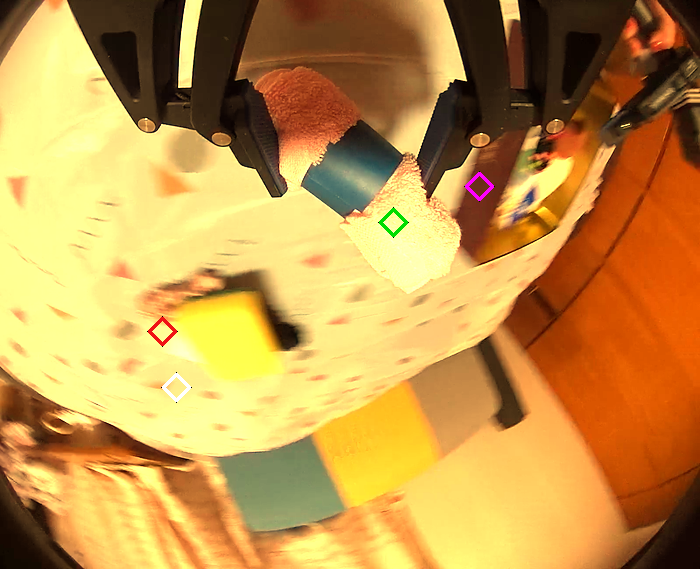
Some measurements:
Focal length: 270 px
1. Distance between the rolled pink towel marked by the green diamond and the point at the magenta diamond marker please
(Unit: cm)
About 19.1 centimeters.
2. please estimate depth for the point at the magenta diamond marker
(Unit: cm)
I'd estimate 24.6 centimeters.
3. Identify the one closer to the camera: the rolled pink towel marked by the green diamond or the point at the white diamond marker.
Looks like the rolled pink towel marked by the green diamond.
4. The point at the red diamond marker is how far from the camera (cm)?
22.8 centimeters or so.
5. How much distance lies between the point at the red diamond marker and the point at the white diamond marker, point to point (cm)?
Just about 13.6 centimeters.
